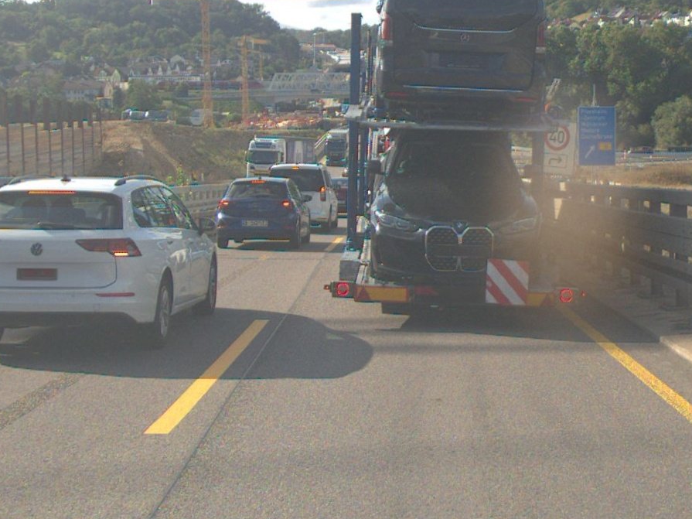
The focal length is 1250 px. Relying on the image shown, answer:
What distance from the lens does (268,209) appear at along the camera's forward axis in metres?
25.6

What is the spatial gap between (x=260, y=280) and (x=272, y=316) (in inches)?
179

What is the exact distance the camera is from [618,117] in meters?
65.0

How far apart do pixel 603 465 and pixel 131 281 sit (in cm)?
488

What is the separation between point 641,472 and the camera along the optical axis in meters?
6.67

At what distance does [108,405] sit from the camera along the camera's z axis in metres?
8.48

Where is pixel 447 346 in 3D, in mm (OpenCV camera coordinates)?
(922, 758, 11397)

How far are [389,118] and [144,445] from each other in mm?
6891

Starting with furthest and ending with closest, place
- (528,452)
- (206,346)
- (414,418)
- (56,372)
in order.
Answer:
(206,346), (56,372), (414,418), (528,452)

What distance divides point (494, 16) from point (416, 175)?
1.77 meters

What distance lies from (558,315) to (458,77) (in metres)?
2.68

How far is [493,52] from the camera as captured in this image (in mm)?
12879

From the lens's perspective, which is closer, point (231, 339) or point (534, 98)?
point (231, 339)

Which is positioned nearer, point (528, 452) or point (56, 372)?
point (528, 452)

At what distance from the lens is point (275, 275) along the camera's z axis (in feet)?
62.3

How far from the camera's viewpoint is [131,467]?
6.85m

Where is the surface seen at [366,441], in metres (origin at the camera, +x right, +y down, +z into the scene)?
(0.12, 1.00, 7.33)

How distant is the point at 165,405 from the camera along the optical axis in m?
8.56

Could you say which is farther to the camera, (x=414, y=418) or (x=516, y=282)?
(x=516, y=282)

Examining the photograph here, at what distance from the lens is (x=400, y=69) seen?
509 inches

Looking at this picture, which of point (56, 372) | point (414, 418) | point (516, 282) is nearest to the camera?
point (414, 418)

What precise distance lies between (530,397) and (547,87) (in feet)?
24.9

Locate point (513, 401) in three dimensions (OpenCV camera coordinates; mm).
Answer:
(1164, 941, 8705)
